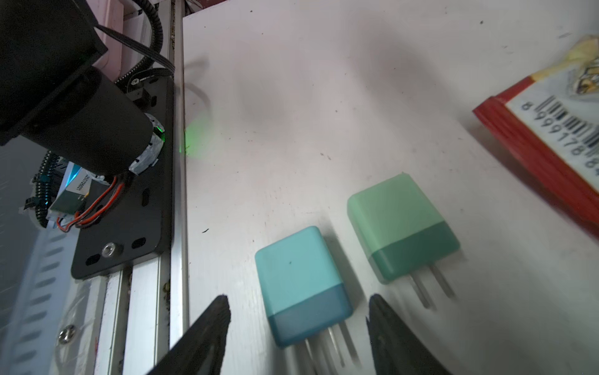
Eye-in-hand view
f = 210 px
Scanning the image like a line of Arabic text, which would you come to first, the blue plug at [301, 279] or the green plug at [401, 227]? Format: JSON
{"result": "the green plug"}
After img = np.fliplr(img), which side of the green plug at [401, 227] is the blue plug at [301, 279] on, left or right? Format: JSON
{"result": "right"}
